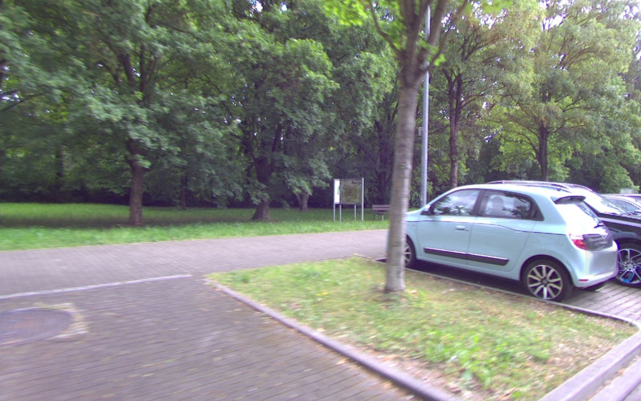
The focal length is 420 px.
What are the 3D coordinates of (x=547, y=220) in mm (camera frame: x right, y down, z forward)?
(3119, 264, 5800)

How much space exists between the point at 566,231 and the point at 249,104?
937 cm

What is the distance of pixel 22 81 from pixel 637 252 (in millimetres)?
12244

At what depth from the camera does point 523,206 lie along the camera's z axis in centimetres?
610

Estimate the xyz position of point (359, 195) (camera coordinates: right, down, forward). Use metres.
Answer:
(3.54, -0.46, 38.06)

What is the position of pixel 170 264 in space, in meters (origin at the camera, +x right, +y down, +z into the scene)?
(-2.35, 0.97, 6.59)

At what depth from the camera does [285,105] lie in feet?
40.8

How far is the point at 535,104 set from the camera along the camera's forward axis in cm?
2217

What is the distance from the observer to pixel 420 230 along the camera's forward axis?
7298 mm

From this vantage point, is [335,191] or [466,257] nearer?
[466,257]

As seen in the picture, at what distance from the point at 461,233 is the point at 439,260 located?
634 mm

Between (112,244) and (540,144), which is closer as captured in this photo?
(112,244)

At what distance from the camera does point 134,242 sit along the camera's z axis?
28.2 feet

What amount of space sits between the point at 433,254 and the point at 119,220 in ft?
45.0

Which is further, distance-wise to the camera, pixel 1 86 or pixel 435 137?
pixel 435 137

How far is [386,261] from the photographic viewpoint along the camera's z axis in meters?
8.12

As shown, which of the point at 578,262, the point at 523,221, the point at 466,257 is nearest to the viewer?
the point at 578,262

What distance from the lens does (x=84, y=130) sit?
12.2 m

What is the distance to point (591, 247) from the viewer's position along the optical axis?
552 cm

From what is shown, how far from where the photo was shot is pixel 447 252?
22.4ft

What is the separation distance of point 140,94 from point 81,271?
786cm

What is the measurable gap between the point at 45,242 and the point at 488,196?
7922 mm

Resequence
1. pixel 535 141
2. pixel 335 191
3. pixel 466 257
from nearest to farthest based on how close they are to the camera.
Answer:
pixel 466 257
pixel 335 191
pixel 535 141
